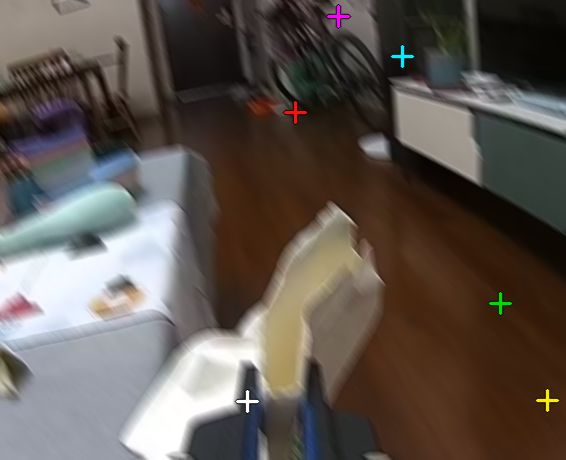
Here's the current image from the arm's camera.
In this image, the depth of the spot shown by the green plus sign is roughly 105.0 cm.
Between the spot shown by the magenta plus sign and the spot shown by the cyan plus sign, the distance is 99.7 cm.
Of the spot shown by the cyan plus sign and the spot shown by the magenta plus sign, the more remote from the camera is the spot shown by the magenta plus sign.
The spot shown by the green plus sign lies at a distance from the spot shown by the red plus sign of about 292.3 cm.
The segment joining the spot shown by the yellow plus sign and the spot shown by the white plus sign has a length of 86.3 cm.
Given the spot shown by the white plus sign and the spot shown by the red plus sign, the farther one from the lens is the spot shown by the red plus sign.
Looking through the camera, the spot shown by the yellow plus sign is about 74.6 cm away.
